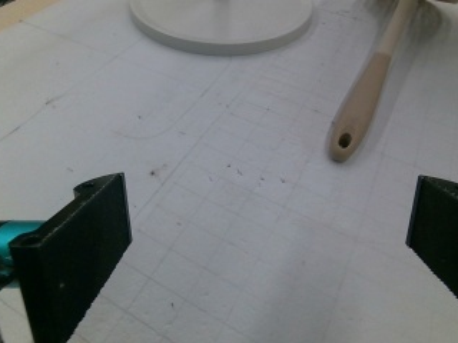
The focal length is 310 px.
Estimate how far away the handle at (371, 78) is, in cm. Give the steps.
Actual span ≈ 2.3 cm
Edge pixels: (359, 73), (384, 84)
Apparent span = √((384 - 359)² + (84 - 73)²) = 27 px
Depth = focal length × actual span / apparent span = 310 × 2.3 / 27 = 26.4 cm
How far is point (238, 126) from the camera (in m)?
0.244
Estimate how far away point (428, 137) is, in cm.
24.6
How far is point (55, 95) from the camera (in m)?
0.258
